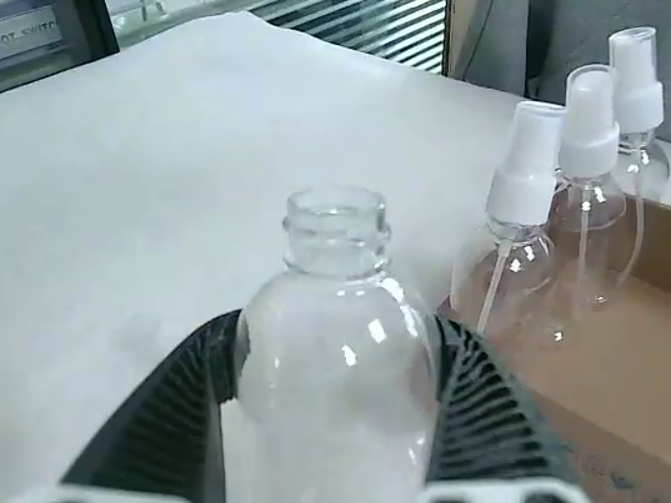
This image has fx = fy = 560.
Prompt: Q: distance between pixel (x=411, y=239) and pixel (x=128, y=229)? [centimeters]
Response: Approx. 20.2 cm.

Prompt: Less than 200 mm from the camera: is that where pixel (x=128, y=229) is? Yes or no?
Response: No.

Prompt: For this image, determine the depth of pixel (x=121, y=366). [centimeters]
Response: Approx. 30.9 cm.

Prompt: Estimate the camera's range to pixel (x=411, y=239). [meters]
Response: Approx. 0.388 m.

